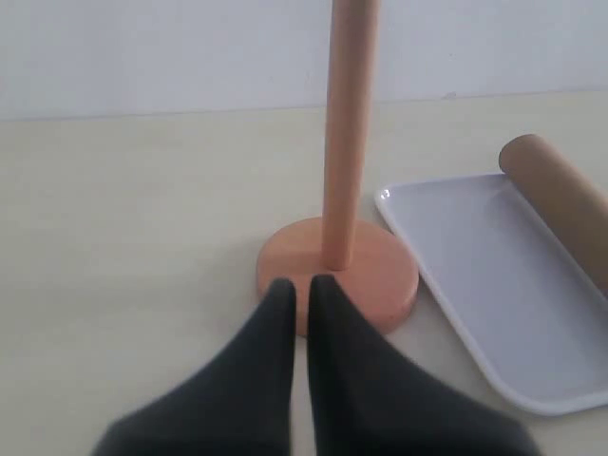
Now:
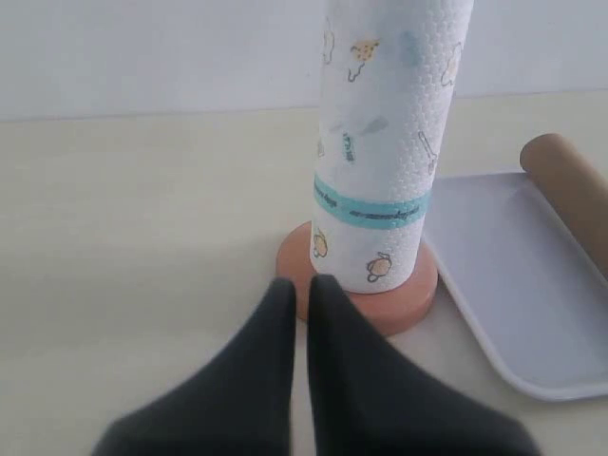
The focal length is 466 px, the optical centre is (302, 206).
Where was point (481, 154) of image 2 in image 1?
[462, 156]
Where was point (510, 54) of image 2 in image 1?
[490, 58]
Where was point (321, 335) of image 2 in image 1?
on the gripper
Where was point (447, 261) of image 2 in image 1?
[430, 262]
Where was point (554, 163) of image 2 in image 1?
[533, 165]
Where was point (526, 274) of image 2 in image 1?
[507, 273]
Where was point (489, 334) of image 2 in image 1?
[471, 333]
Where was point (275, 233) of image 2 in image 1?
[258, 234]
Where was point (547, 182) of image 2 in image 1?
[526, 184]
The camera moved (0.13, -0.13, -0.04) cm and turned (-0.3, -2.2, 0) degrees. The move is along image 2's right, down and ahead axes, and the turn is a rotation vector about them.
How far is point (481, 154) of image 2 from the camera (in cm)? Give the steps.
In image 1: (462, 156)
Lens distortion: small
Corrected for the turn = (462, 156) rotated by (0.3, 2.2, 0) degrees = (482, 153)
Parallax in x = 482 - 481 = 1 px, too small to triangulate
Estimated depth ≈ 57.7 cm
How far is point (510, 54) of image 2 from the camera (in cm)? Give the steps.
In image 1: (490, 58)
Lens distortion: small
Corrected for the turn = (490, 58) rotated by (0.3, 2.2, 0) degrees = (511, 53)
Parallax in x = 511 - 510 = 1 px, too small to triangulate
Estimated depth ≈ 69.5 cm
